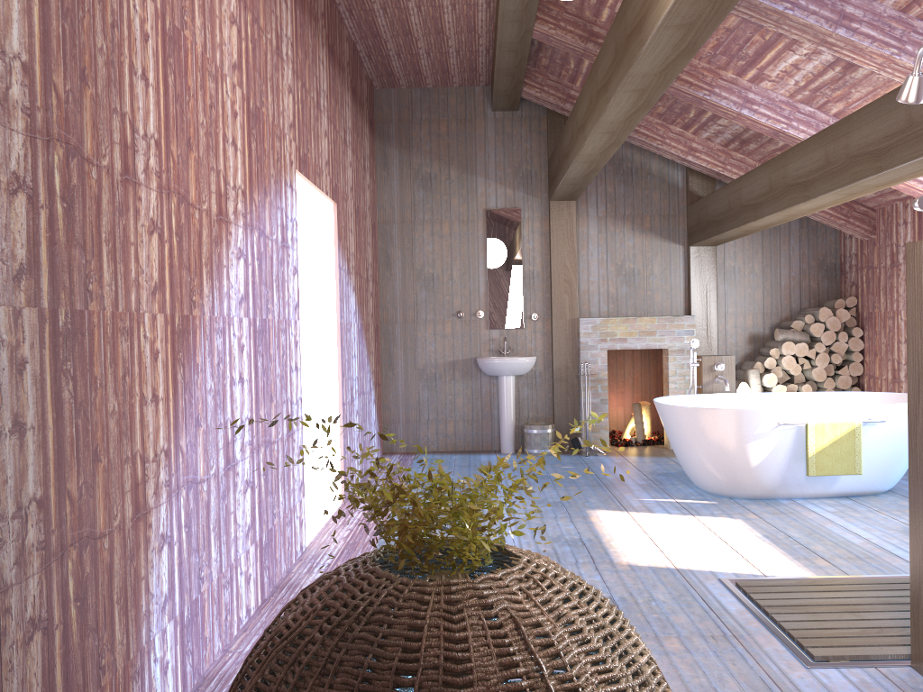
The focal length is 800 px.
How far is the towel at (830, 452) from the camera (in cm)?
524.1
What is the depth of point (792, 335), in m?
7.52
